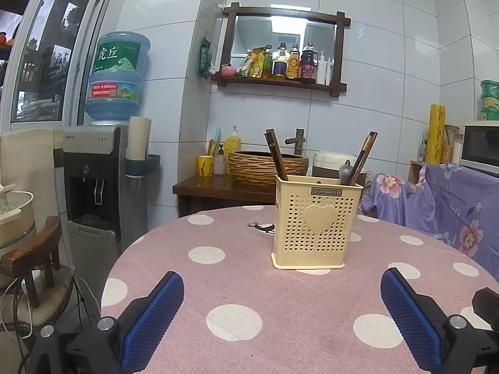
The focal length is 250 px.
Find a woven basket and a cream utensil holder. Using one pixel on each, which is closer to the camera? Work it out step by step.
Woven basket: pixel (253, 169), depth ≈ 101.7 cm
Cream utensil holder: pixel (316, 210), depth ≈ 39.6 cm
Compare the depths: 39.6 < 101.7
Closer to the camera: cream utensil holder
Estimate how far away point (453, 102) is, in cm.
116.8
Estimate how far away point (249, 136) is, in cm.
138.9
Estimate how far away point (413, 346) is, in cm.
7.3
